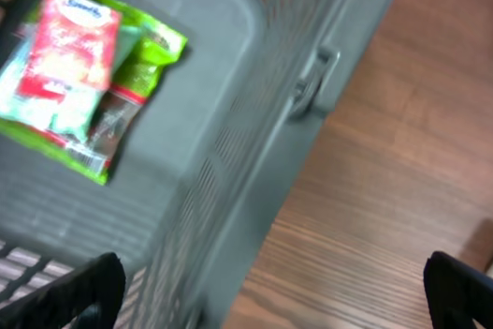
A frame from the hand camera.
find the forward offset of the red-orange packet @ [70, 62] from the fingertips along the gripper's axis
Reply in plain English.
Moving straight along its axis, the tool tip reaches the level of the red-orange packet @ [70, 62] after 20.7 centimetres.
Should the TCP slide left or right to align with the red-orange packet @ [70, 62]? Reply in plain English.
To center on the red-orange packet @ [70, 62], the arm must translate left.
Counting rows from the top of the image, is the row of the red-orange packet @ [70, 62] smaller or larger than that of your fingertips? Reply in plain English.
The row number is smaller for the red-orange packet @ [70, 62].
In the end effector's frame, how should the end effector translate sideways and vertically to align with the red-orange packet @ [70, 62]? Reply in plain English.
The in-plane displacement from the gripper axis to the red-orange packet @ [70, 62] amounts to 18.3 centimetres left and 3.3 centimetres up.
